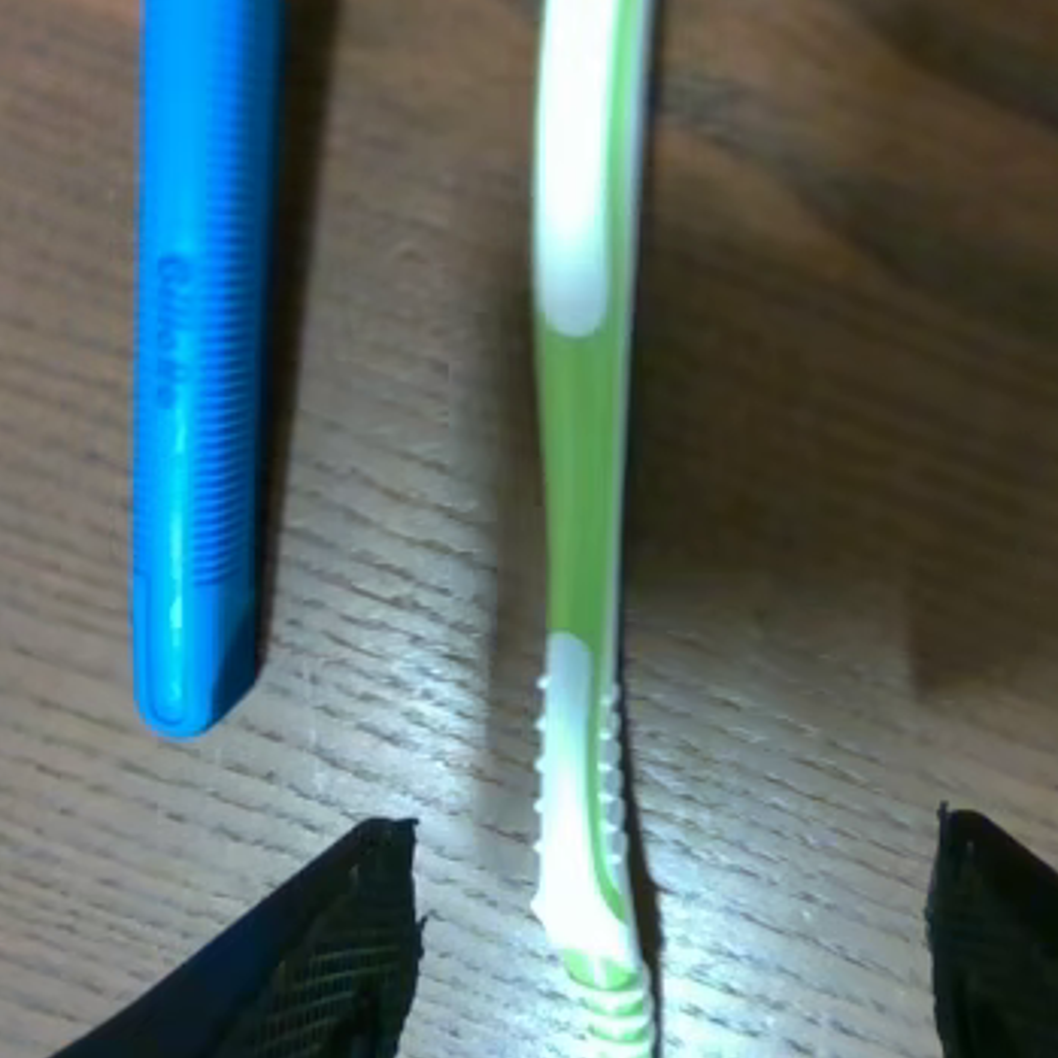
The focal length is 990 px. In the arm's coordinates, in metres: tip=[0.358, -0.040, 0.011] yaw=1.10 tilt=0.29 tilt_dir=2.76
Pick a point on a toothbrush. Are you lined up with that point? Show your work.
Toothbrush: at (592, 98)
Going straight down, the gripper lands at: (647, 776)
Gap right in the picture ≈ -0.005 m
Gap up in the picture ≈ 0.072 m
Picture right, in the arm's axes = (cos(yaw), sin(yaw)) = (cos(1.10), sin(1.10)) = (0.454, 0.891)
Picture up, in the arm's axes = (-sin(yaw), cos(yaw)) = (-0.891, 0.454)
Move = gap right × picture right + gap up × picture up = -0.005 × (0.454, 0.891) + 0.072 × (-0.891, 0.454) = (-0.066, 0.028) m
New position = tip + move = (0.358, -0.040) + (-0.066, 0.028) = (0.292, -0.012) m
Distance to move = √((-0.066)² + 0.028²) = 0.072 m
Lined up (within 0.02 m)? 0.072 ≥ 0.02, so no
